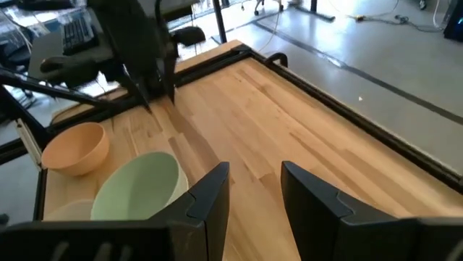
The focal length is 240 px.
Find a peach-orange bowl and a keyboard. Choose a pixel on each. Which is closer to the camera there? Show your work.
Peach-orange bowl: pixel (74, 154), depth ≈ 62.2 cm
Keyboard: pixel (79, 38), depth ≈ 107.5 cm
Depths: 62.2 < 107.5
Answer: peach-orange bowl
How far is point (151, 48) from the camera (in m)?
0.30
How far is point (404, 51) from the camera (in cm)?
233.6
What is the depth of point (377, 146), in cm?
51.9
